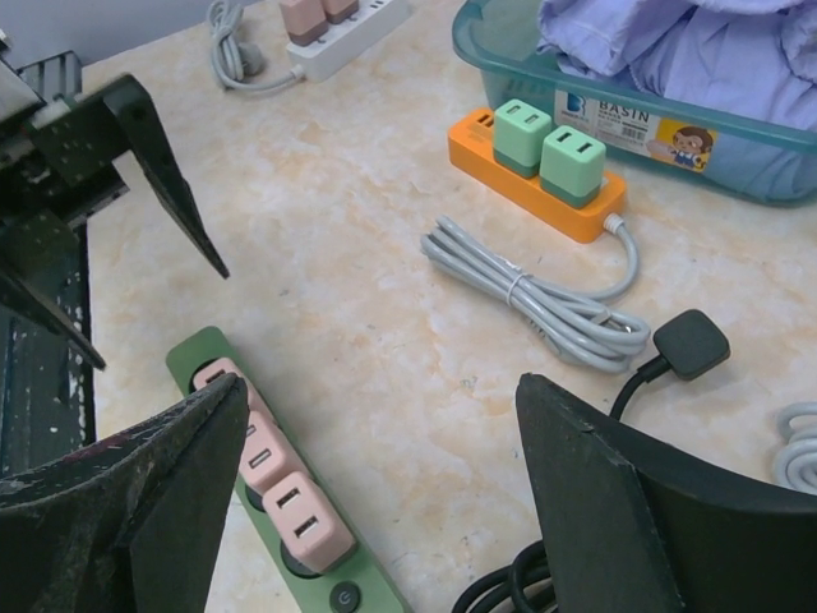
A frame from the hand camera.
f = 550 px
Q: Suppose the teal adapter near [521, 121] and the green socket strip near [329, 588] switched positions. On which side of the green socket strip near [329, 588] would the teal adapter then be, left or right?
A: left
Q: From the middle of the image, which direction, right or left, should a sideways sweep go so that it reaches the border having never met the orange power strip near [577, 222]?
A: left
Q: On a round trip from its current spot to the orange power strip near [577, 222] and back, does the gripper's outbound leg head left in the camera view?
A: no
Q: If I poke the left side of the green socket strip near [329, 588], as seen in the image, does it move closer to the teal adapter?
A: yes
